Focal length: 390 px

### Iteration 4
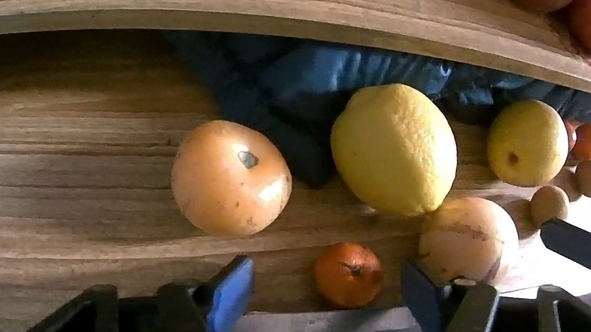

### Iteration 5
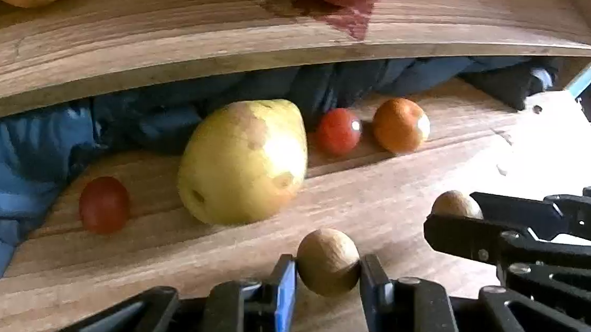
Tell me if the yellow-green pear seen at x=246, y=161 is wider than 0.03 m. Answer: Yes.
